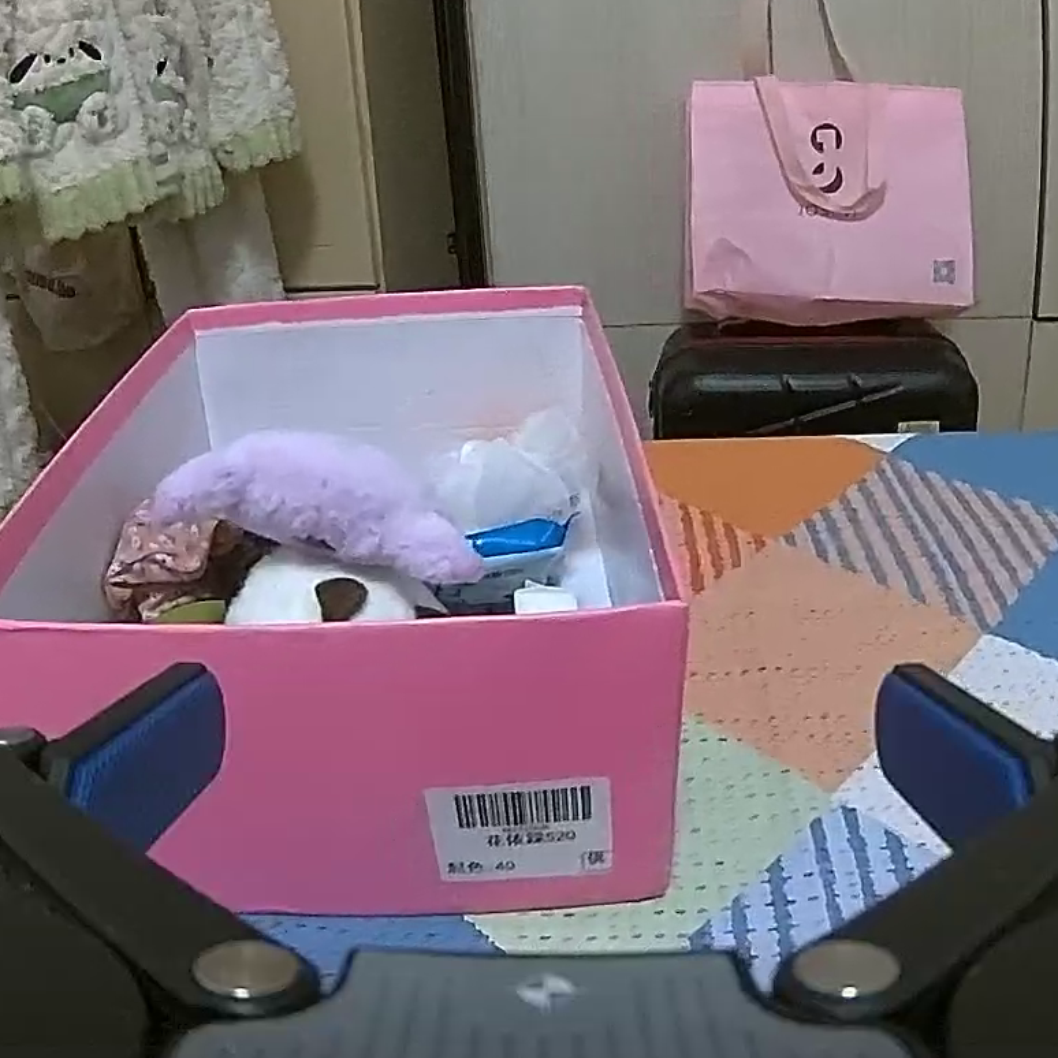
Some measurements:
Operator: Roughly how long would you say the purple plush @ (341, 495) is? [millimeters] Answer in JSON.
Robot: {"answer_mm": 89}
Operator: Check whether the purple plush @ (341, 495) measures more than 80 mm from side to side. Answer in JSON.
Robot: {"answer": false}
Operator: Range to the fluffy cream cardigan @ (75, 32)? [millimeters] Answer in JSON.
Robot: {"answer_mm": 876}
Operator: Is it the purple plush @ (341, 495) or the pink box @ (349, 729) that's closer to the camera? Answer in JSON.
Robot: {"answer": "pink box"}
